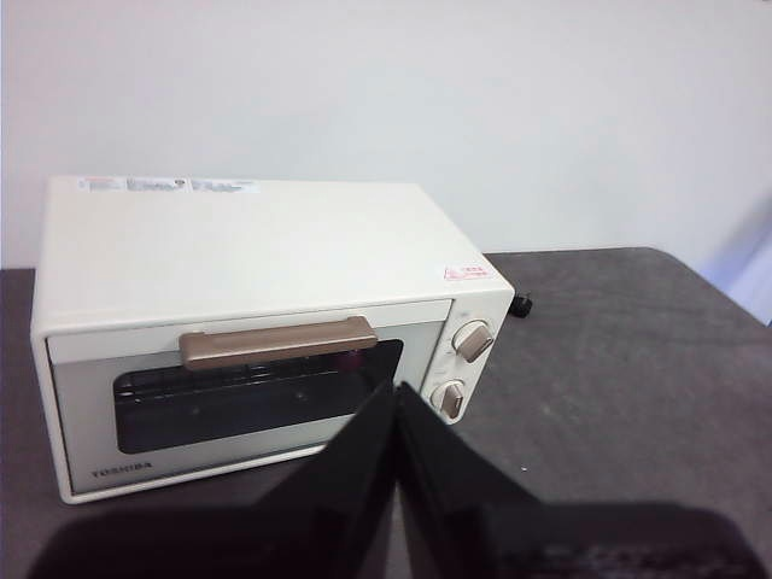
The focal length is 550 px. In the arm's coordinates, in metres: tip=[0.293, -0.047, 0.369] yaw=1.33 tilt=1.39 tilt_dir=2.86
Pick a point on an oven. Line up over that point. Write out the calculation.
Oven: pixel (255, 241)
Going straight down, the gripper lands: below the image
Error right in the image ~ -0.091 m
Error up in the image ~ 0.319 m
Image right, in the arm's axes = (cos(yaw), sin(yaw)) = (cos(1.33), sin(1.33)) = (0.238, 0.971)
Image up, in the arm's axes = (-sin(yaw), cos(yaw)) = (-0.971, 0.238)
Move = error right * image right + error up * image up = -0.091 * (0.238, 0.971) + 0.319 * (-0.971, 0.238) = (-0.331, -0.012) m
Target = tip + move = (0.293, -0.047) + (-0.331, -0.012) = (-0.038, -0.059) m
Distance to move = sqrt((-0.331)**2 + (-0.012)**2) = 0.331 m
Lined up already (within 0.02 m)? 0.331 >= 0.02, so no
